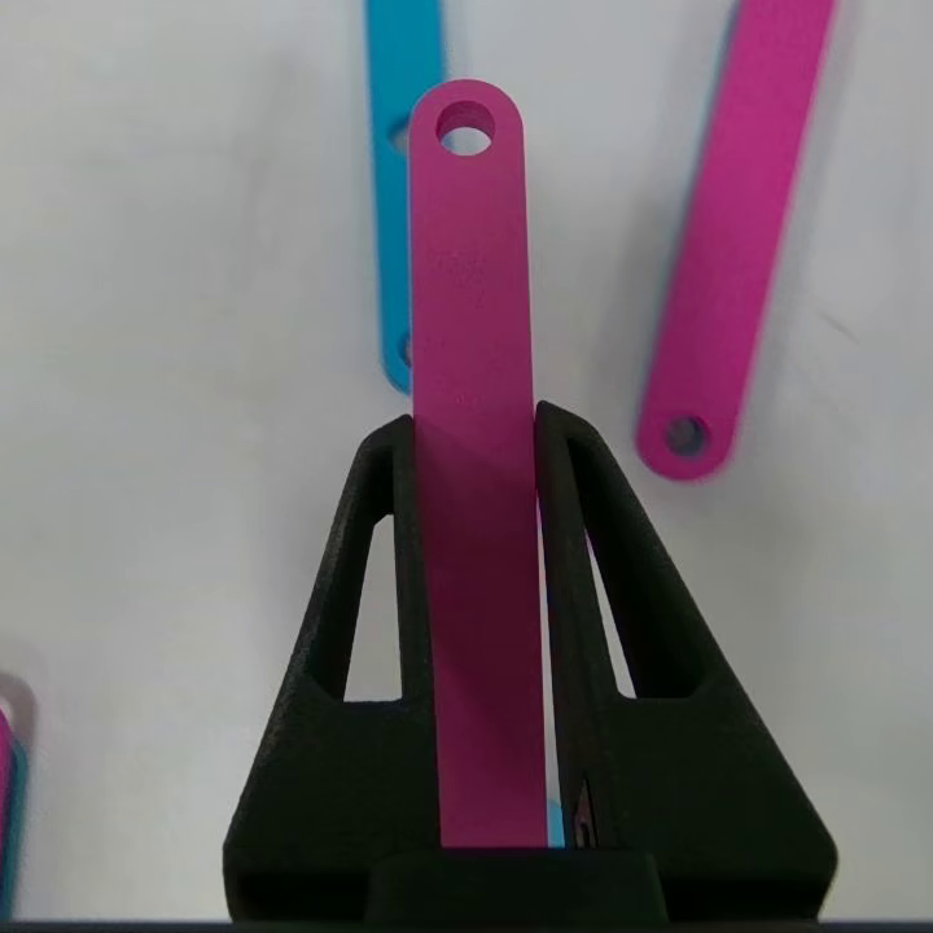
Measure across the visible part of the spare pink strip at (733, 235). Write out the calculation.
Actual span ≈ 2.1 cm
Opposite edges: (683, 224), (781, 246)
Span in pixels = sqrt((781 - 683)^2 + (246 - 224)^2) = 100 px
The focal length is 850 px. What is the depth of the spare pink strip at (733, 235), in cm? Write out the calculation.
Depth = focal length * actual span / span in pixels = 850 * 2.1 / 100 = 17.9 cm
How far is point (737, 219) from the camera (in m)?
0.176
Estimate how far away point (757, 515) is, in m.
0.179
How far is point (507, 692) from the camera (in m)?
0.124
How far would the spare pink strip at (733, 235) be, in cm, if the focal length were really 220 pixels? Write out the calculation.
Depth = focal length * actual span / span in pixels = 220 * 2.1 / 100 = 4.6 cm
